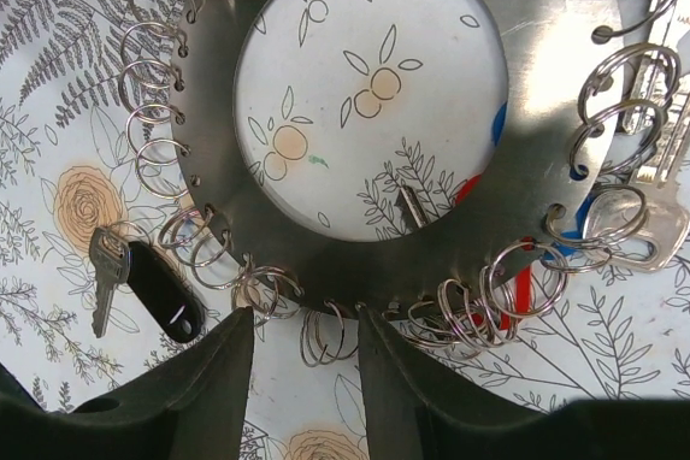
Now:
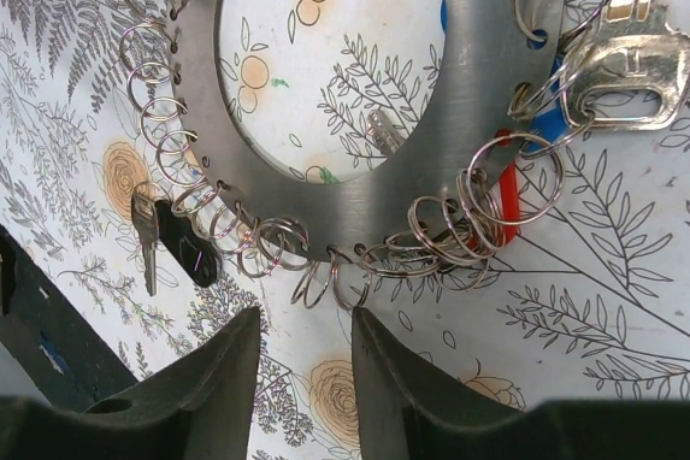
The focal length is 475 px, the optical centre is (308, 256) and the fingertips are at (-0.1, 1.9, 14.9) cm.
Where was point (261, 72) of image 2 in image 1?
[299, 145]
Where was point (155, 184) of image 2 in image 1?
[131, 223]
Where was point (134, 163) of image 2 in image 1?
[105, 193]
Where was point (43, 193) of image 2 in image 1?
out of view
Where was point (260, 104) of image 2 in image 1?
[290, 175]
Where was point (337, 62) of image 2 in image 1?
[389, 160]
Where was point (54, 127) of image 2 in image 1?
out of view
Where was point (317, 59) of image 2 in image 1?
[367, 151]
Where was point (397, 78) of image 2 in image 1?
[449, 192]
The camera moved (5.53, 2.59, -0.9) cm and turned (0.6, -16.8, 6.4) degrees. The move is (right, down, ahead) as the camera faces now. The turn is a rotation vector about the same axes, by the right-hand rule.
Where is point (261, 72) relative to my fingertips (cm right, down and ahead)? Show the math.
In image 1: (299, 145)
Lens distortion: small
With the camera's turn undone = (299, 145) rotated by (-0.6, 16.8, -6.4) degrees = (428, 140)
Disparity in x = 428 − 261 = 167 px
Pixels from centre = 428 − 308 = 120 px
Depth = (focal length × move right − pixels from centre × move ahead) ÷ disparity = (475 × 5.53 − 120 × (-0.9)) ÷ 167 = (2626.75 − (-108)) ÷ 167 = 2734.75 ÷ 167 = 16.4 cm
Right of the camera = (x − centre x) × depth ÷ focal length = (261 − 308) × 16.4 ÷ 475 = -1.6 cm
Down from the camera = (y − centre y) × depth ÷ focal length = (72 − 256) × 16.4 ÷ 475 = -6.4 cm
Offset = (right, down, depth) − fingertips = (-1.6, -6.4, 16.4) − (-0.1, 1.9, 14.9) = (-1.5, -8.3, 1.5) cm
Between the fingers? no
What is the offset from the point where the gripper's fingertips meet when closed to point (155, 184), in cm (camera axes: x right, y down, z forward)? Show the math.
In image 1: (131, 223)
Lens distortion: small
With the camera's turn undone = (131, 223) rotated by (-0.6, 16.8, -6.4) degrees = (276, 241)
Disparity in x = 276 − 155 = 121 px
Pixels from centre = 276 − 308 = -32 px
Depth = (focal length × move right − pixels from centre × move ahead) ÷ disparity = (475 × 5.53 − (-32) × (-0.9)) ÷ 121 = (2626.75 − 28.8) ÷ 121 = 2597.95 ÷ 121 = 21.5 cm
Right of the camera = (x − centre x) × depth ÷ focal length = (155 − 308) × 21.5 ÷ 475 = -6.9 cm
Down from the camera = (y − centre y) × depth ÷ focal length = (184 − 256) × 21.5 ÷ 475 = -3.3 cm
Offset = (right, down, depth) − fingertips = (-6.9, -3.3, 21.5) − (-0.1, 1.9, 14.9) = (-6.8, -5.2, 6.6) cm
Between the fingers? no
